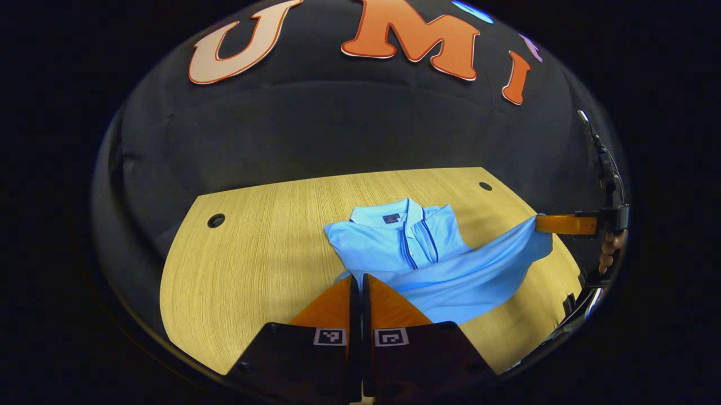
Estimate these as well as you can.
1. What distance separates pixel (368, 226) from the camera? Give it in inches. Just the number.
13.7
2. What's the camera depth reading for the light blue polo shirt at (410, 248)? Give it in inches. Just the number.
12.6
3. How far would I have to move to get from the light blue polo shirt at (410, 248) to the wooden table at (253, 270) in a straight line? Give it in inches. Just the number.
11.7
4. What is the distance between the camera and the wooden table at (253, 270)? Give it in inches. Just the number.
10.5
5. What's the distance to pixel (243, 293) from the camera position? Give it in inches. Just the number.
8.9
